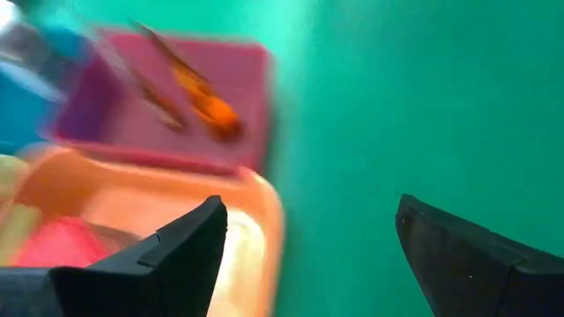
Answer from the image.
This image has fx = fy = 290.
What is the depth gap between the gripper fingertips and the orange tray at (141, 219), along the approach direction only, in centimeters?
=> 14.4
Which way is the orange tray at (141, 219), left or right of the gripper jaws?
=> left
